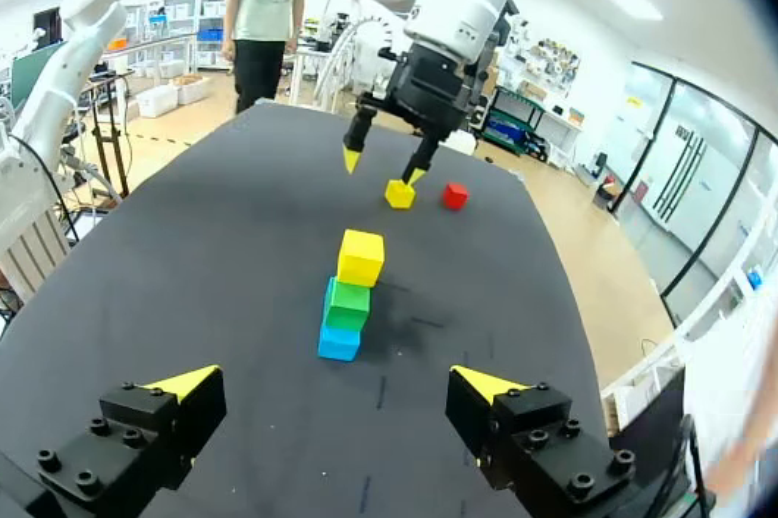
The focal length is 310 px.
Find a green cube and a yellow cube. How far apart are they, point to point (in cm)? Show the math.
Green cube: at (345, 301), depth ~ 23.3 cm
Yellow cube: at (361, 250), depth ~ 23.1 cm
Difference in the image plane ~ 4.0 cm
Depth difference = 23.3 - 23.1 = 0.2 cm
Straight-line distance = sqrt(difference in the image plane**2 + depth difference**2) = sqrt(4.0**2 + 0.2**2) = 4.0 cm
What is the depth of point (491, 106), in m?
2.888
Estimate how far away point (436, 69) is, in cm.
29.2
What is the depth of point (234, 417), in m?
0.205
